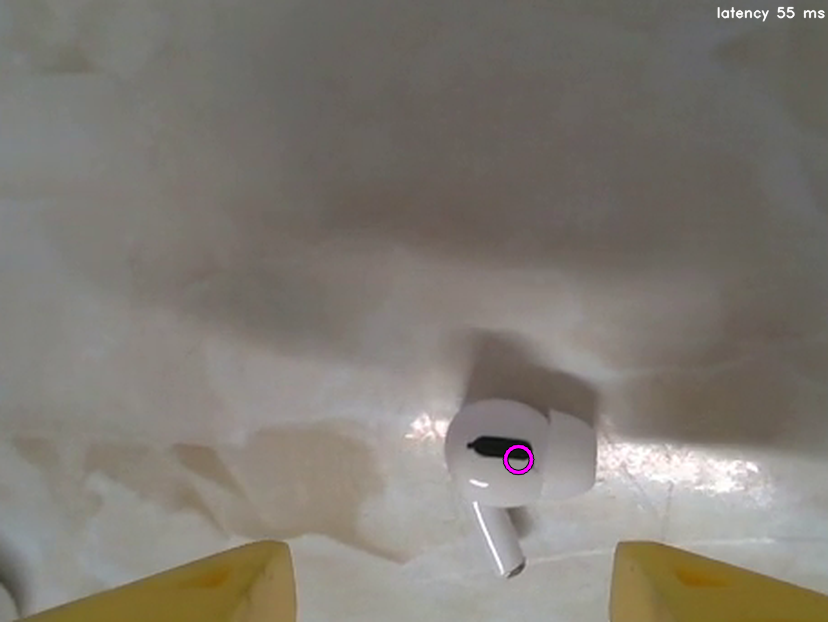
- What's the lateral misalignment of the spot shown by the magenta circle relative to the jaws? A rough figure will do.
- Approximately 0.01 m right.
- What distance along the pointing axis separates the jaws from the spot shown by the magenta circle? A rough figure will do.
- Approximately 0.01 m.
